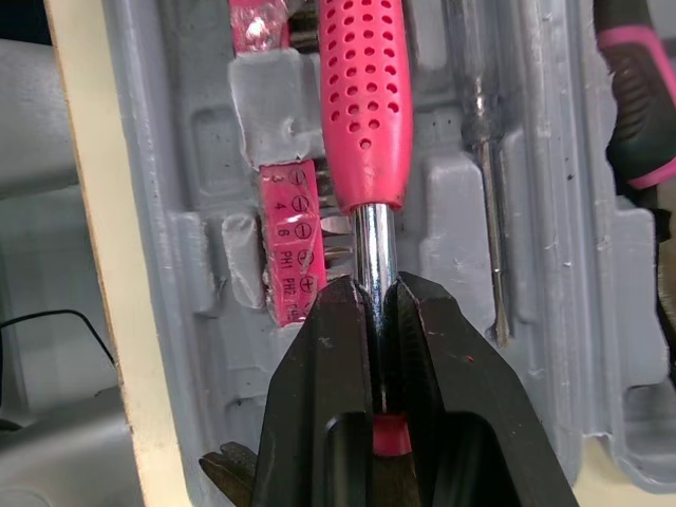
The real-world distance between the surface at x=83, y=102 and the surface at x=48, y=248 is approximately 0.765 meters.
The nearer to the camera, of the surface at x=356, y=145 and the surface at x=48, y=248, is the surface at x=356, y=145.
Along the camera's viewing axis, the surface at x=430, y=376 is 0.063 meters out.
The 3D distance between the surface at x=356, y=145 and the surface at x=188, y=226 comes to 0.059 meters.
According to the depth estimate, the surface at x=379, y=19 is 0.101 meters from the camera.
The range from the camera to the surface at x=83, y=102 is 0.136 meters.
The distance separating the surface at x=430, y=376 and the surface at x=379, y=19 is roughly 0.086 meters.
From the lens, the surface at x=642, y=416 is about 0.125 meters away.
